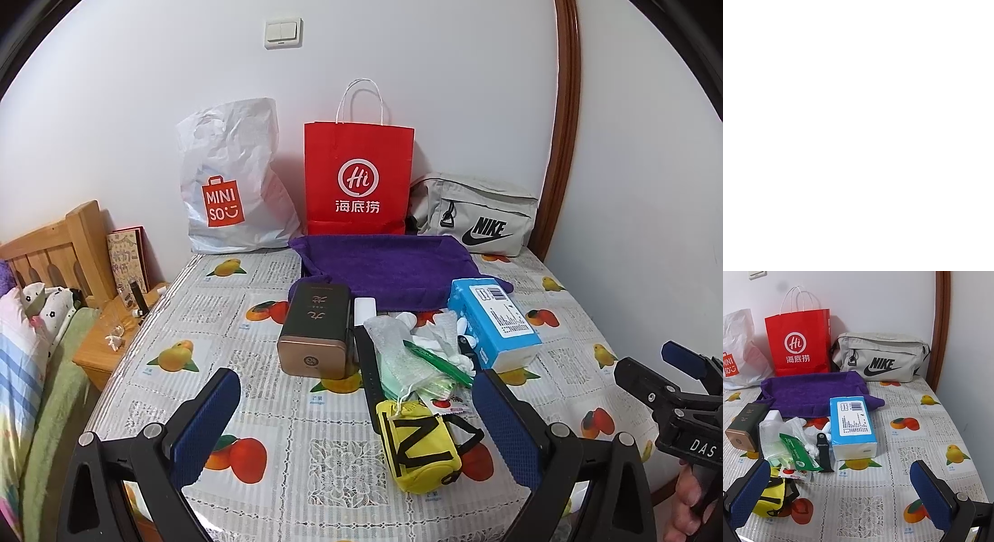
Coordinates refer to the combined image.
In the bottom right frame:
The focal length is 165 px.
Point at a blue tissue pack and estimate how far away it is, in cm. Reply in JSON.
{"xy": [853, 425], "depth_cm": 34.5}
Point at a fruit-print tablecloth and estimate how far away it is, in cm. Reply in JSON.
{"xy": [864, 509], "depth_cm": 25.1}
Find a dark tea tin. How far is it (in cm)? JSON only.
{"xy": [746, 425], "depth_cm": 34.5}
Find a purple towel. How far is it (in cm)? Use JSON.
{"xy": [815, 392], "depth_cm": 55.9}
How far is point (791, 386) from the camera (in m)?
0.591
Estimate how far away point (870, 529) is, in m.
0.221
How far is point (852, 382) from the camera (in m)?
0.549
